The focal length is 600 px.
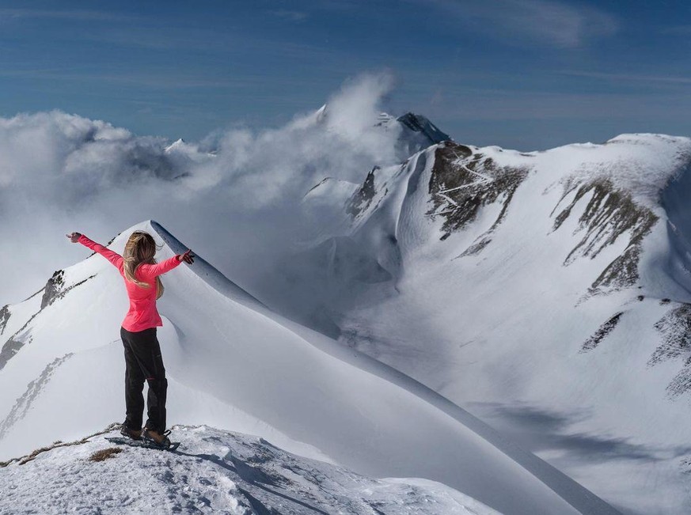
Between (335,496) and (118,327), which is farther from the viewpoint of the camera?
(118,327)

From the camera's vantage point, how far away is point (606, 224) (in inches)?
2482

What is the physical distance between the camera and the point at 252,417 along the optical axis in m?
20.2

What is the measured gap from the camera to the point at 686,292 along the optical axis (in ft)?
173

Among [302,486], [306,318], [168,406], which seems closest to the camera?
[302,486]

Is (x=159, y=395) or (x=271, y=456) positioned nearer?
(x=159, y=395)

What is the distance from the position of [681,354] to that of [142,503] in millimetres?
43127

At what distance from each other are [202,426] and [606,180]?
6535 centimetres

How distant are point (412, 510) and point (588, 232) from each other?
194ft

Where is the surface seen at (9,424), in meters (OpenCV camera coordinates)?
(-14.56, 7.23, 26.09)

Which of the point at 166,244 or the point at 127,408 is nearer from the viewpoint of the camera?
the point at 127,408

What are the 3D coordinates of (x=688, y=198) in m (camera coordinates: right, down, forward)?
(39.01, -6.76, 68.62)

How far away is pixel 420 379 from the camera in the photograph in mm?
53656

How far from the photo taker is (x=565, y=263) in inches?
2509

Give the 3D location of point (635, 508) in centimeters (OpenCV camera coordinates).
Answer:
(1560, 1347, 3238)

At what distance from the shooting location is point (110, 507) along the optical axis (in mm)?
8406

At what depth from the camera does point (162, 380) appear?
33.9ft

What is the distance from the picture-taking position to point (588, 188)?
70.0 metres

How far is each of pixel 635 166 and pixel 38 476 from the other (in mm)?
71925

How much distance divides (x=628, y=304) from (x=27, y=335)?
146ft

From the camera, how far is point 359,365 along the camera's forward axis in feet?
89.4

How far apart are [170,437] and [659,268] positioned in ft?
175

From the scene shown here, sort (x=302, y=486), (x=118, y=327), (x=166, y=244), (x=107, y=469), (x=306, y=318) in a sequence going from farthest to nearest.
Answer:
(x=306, y=318), (x=166, y=244), (x=118, y=327), (x=302, y=486), (x=107, y=469)
